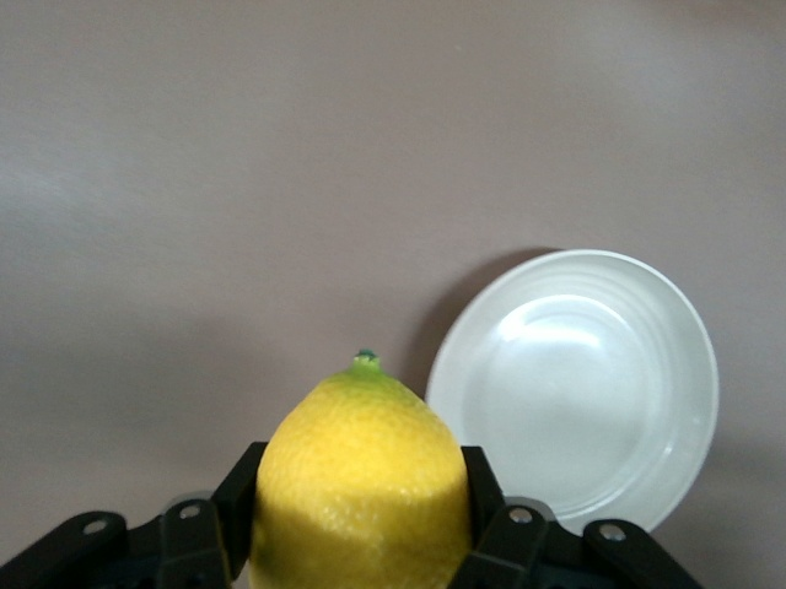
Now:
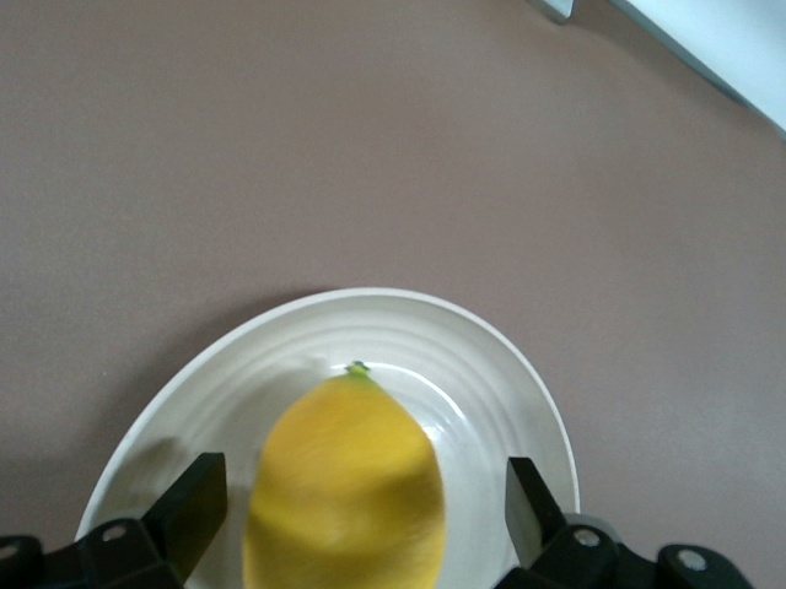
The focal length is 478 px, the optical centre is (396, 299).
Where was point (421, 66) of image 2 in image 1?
[599, 70]
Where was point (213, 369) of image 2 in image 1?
[483, 305]
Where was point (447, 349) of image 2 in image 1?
[620, 285]
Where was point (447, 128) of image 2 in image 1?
[619, 116]
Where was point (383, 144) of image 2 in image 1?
[572, 139]
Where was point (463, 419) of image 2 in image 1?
[630, 331]
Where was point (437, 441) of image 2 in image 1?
[612, 345]
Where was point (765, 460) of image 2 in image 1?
out of view
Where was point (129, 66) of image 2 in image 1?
[414, 120]
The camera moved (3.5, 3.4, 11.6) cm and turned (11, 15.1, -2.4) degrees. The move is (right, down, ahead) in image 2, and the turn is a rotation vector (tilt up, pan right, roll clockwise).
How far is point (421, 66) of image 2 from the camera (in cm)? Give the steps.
Match in image 1: (599, 70)
Lens distortion: small
Without the rotation = (599, 70) rotated by (-11, -15.1, 2.4) degrees = (460, 191)
Parallax in y = 191 − 66 = 125 px
Pixels from centre = 191 − 299 = -108 px
Depth = (focal length × move down − pixels from centre × move ahead) / parallax = (478 × 3.4 − (-108) × 11.6) / 125 = (1625.2 − (-1252.8)) / 125 = 2878 / 125 = 23.0 cm
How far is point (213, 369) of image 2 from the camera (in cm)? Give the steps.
Match in image 1: (483, 305)
Lens distortion: small
Without the rotation = (483, 305) rotated by (-11, -15.1, 2.4) degrees = (354, 399)
Parallax in x = 354 − 213 = 141 px
Pixels from centre = 354 − 396 = -42 px
Depth = (focal length × move right − pixels from centre × move ahead) / parallax = (478 × 3.5 − (-42) × 11.6) / 141 = (1673 − (-487.2)) / 141 = 2160.2 / 141 = 15.3 cm
